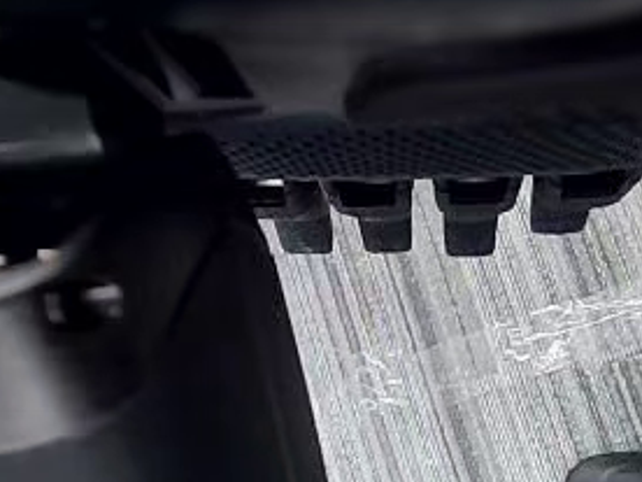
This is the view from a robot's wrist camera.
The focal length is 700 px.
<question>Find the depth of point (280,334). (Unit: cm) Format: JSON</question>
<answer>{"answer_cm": 6.7}</answer>
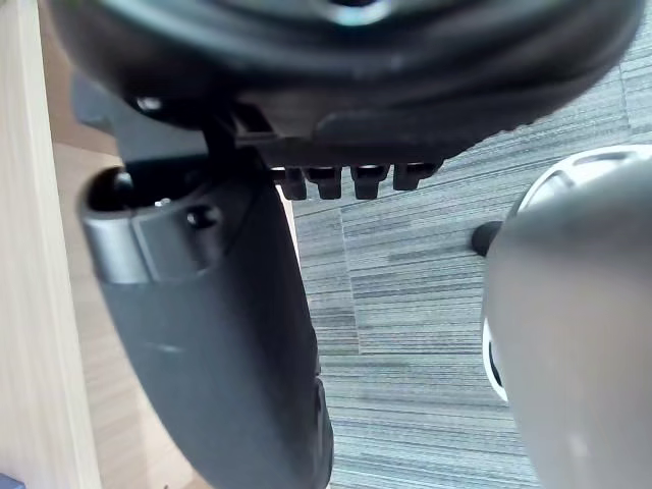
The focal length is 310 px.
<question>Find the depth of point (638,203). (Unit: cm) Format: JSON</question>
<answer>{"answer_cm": 10.1}</answer>
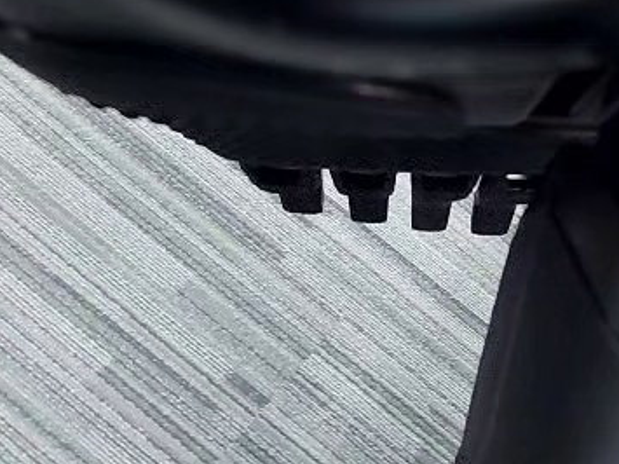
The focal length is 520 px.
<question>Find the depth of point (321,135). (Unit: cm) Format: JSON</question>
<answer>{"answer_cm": 6.9}</answer>
